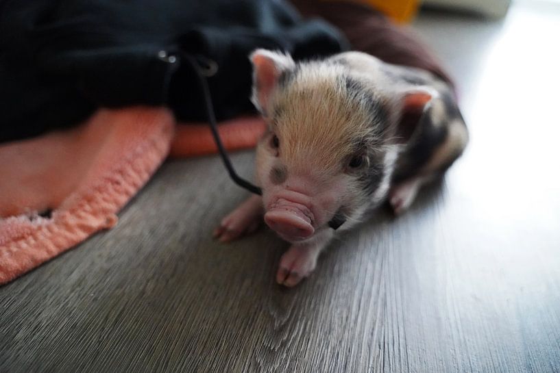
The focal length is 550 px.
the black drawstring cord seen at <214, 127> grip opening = 4 millimetres
